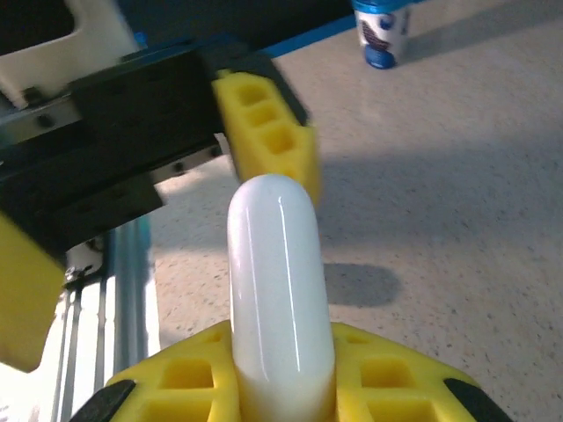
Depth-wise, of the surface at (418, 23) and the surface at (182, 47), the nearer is the surface at (182, 47).
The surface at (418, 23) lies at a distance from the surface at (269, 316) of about sixty-seven centimetres.
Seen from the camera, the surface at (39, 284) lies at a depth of twelve centimetres.
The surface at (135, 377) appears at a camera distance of six centimetres.
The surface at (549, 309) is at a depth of twenty-seven centimetres.
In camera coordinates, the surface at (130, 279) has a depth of thirty-eight centimetres.
